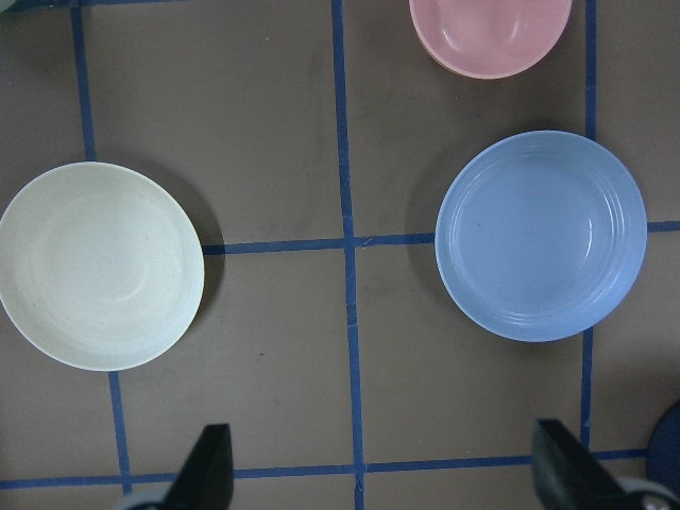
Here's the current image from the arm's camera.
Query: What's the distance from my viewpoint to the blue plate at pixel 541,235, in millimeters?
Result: 486
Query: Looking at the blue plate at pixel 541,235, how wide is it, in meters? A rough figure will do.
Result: 0.20
